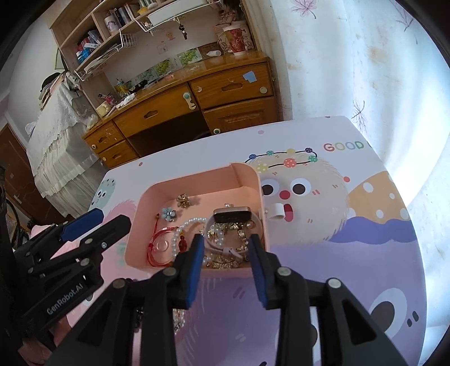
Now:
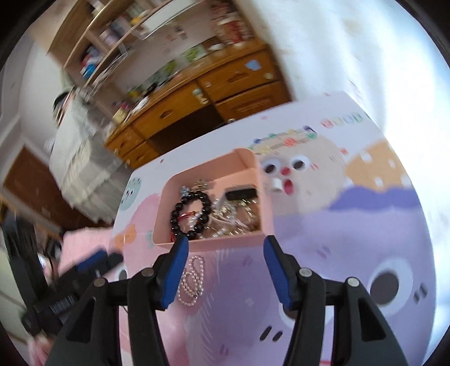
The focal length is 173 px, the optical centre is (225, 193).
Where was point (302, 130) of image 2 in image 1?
[303, 151]
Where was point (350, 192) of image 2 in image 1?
[351, 222]
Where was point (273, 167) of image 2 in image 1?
[271, 188]
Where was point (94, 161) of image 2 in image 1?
[71, 153]
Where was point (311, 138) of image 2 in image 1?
[312, 161]
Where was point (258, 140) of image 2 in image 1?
[254, 156]
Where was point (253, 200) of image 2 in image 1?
[248, 225]
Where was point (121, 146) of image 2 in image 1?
[99, 141]
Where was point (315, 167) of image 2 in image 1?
[317, 193]
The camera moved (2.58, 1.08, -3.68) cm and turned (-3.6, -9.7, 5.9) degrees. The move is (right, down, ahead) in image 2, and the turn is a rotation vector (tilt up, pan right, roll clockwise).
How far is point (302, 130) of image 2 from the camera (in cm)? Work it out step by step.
Match in image 1: (303, 151)
Lens distortion: too large to triangulate
Depth ~ 26.3 cm
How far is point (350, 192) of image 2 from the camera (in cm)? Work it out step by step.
Match in image 1: (351, 222)
Lens distortion: too large to triangulate
Depth ~ 17.7 cm
